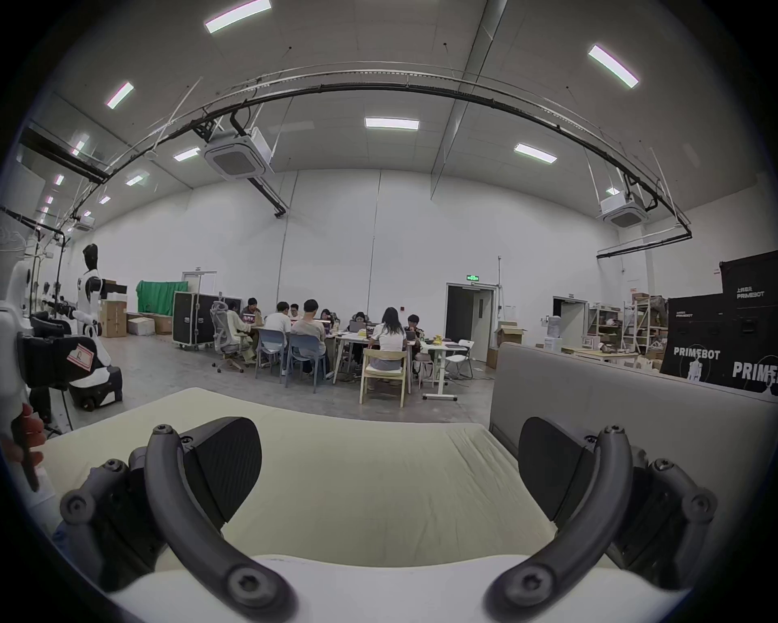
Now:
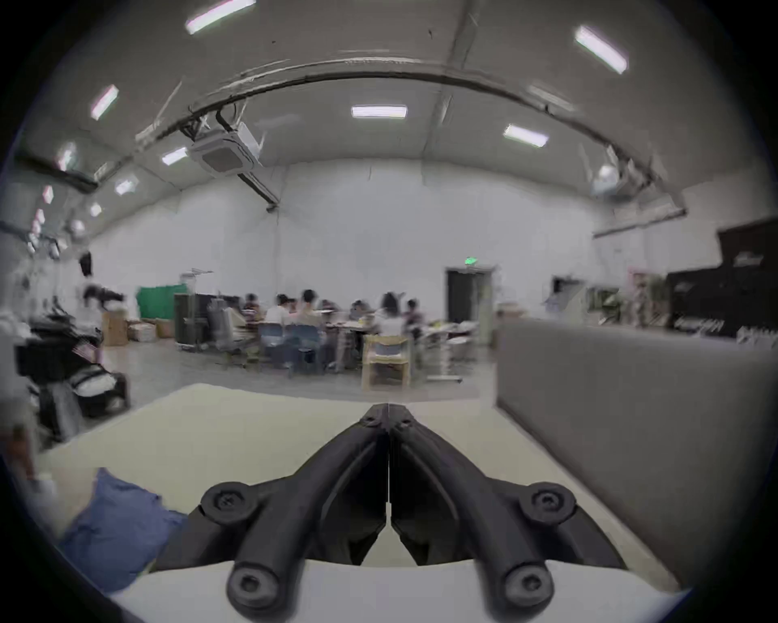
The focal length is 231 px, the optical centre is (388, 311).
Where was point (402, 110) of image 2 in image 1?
[415, 123]
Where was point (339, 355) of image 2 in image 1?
[337, 366]
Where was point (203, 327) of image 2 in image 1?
[202, 328]
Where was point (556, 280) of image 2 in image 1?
[557, 300]
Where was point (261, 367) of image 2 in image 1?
[257, 372]
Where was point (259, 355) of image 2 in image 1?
[256, 360]
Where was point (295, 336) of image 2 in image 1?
[294, 345]
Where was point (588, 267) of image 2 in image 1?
[591, 287]
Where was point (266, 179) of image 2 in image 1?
[276, 185]
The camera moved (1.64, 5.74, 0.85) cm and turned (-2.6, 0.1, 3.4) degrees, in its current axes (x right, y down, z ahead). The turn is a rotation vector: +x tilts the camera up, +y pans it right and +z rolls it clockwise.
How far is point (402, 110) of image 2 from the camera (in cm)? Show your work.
Match in image 1: (415, 123)
Lens distortion: too large to triangulate
Depth ~ 390.1 cm
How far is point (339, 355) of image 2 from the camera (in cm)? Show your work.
Match in image 1: (337, 366)
Lens distortion: small
With the camera's turn undone = (337, 366) rotated by (2.6, -0.1, -3.4) degrees = (340, 358)
Disparity in y = 358 - 355 = 3 px, too small to triangulate
Depth ~ 370.0 cm
